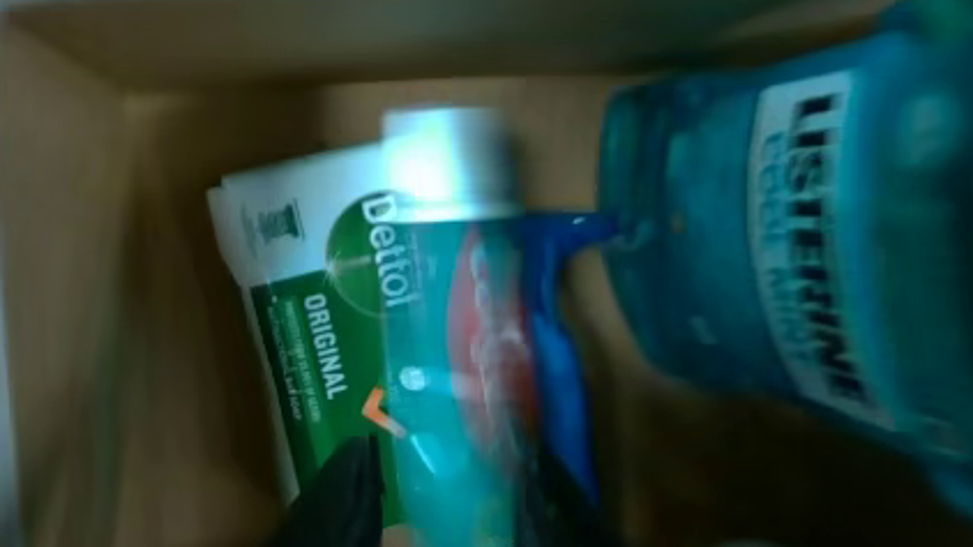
(1) The blue bottle at (x=849, y=271) — depth? Give it in cm. Use a full sentence.
Solution: Looking through the camera, the blue bottle at (x=849, y=271) is about 11.5 centimetres away.
(2) Tell me the sideways distance I'd have to cover to line up with the blue bottle at (x=849, y=271). Give it in cm. Use a full sentence.
Solution: Centering the tool tip on the blue bottle at (x=849, y=271) calls for a sideways translation of 6.2 centimetres to the right.
